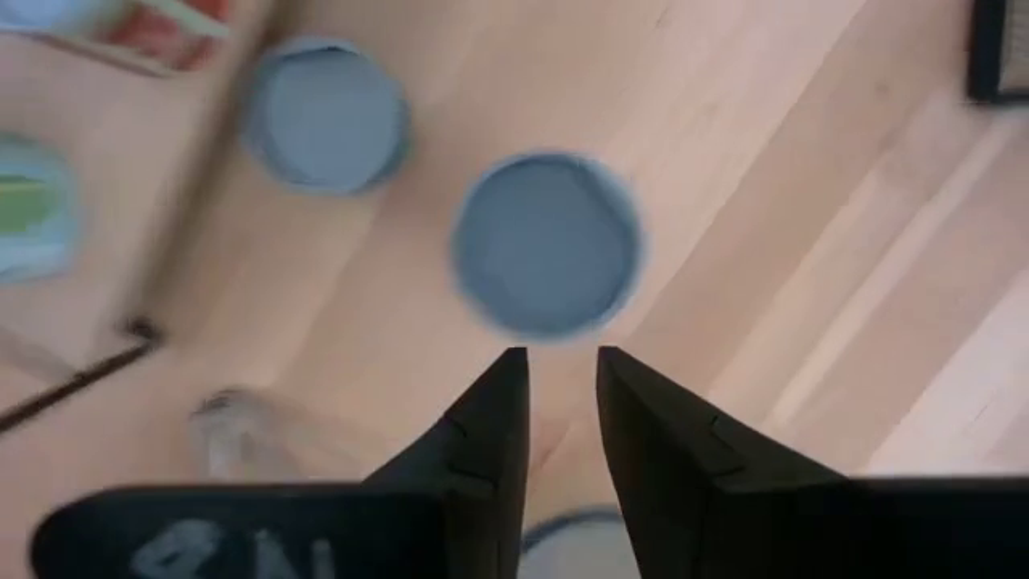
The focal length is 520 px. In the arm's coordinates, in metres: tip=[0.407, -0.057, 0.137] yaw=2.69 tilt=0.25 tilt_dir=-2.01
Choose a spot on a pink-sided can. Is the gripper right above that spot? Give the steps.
Pink-sided can: pixel (155, 37)
Going straight down, the gripper lands at: (544, 321)
Offset right in the image ≈ -0.134 m
Offset up in the image ≈ 0.096 m
Image right, in the arm's axes = (cos(yaw), sin(yaw)) = (cos(2.69), sin(2.69)) = (-0.900, 0.436)
Image up, in the arm's axes = (-sin(yaw), cos(yaw)) = (-0.436, -0.900)
Move = offset right * image right + offset up * image up = -0.134 * (-0.900, 0.436) + 0.096 * (-0.436, -0.900) = (0.079, -0.145) m
Target = tip + move = (0.407, -0.057) + (0.079, -0.145) = (0.486, -0.202) m
Length of the move = sqrt(0.079^2 + (-0.145)^2) = 0.165 m
Lined up (within 0.02 m)? 0.165 >= 0.02, so no
